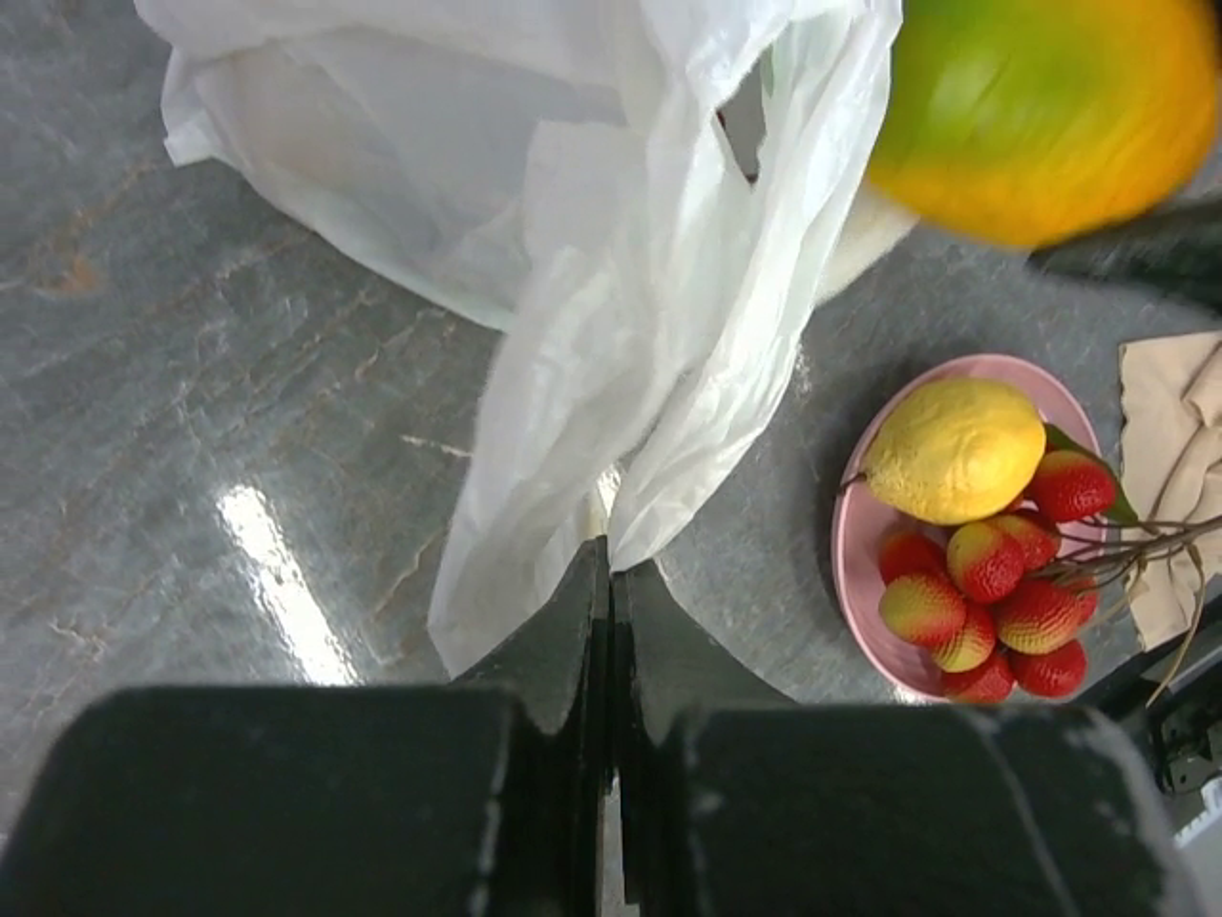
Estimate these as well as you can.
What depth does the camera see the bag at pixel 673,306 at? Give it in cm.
12.7 centimeters
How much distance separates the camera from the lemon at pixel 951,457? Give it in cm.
35.2 centimeters
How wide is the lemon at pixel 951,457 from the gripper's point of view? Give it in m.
0.072 meters
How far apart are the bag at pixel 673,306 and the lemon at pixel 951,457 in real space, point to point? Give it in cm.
27.0 centimeters
